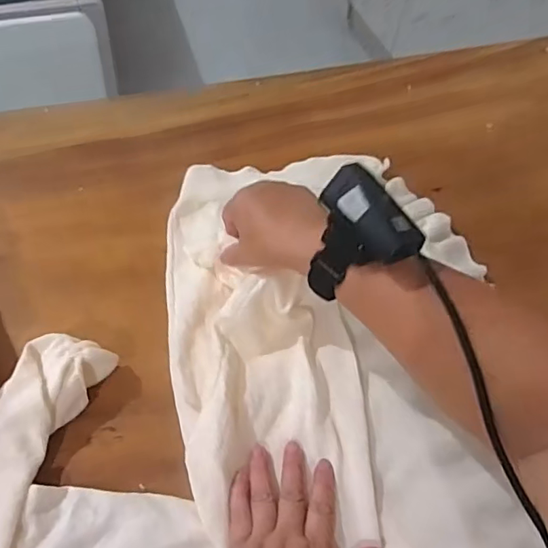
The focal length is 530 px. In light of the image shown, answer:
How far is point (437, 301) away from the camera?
1.108 feet

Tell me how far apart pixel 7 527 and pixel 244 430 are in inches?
7.71

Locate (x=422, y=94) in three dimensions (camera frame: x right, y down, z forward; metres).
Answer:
(0.175, -0.216, 0.738)

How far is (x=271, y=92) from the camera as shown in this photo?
0.707m

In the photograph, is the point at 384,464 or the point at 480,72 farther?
the point at 480,72

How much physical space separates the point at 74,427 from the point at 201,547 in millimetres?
146

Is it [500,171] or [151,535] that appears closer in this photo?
[151,535]

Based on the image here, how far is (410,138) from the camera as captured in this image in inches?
27.70

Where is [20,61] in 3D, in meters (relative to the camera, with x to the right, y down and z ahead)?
(-0.652, -0.529, 1.330)

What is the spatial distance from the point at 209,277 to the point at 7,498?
265 millimetres

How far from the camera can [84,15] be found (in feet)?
4.350

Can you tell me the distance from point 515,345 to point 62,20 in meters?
1.372

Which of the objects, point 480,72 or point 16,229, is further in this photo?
point 480,72

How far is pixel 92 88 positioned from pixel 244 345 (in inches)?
46.41

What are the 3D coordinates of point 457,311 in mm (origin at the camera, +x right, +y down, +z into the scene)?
(106, 26, 340)

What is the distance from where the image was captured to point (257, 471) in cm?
39.8

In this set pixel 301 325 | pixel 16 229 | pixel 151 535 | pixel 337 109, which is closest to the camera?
pixel 151 535

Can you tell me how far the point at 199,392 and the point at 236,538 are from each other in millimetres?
125

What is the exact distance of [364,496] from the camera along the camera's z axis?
399 millimetres

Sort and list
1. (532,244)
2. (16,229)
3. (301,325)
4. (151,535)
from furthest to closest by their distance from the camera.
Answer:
(532,244), (16,229), (301,325), (151,535)

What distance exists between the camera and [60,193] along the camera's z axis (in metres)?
0.590

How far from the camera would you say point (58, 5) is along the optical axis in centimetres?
131.6

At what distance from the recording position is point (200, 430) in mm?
400
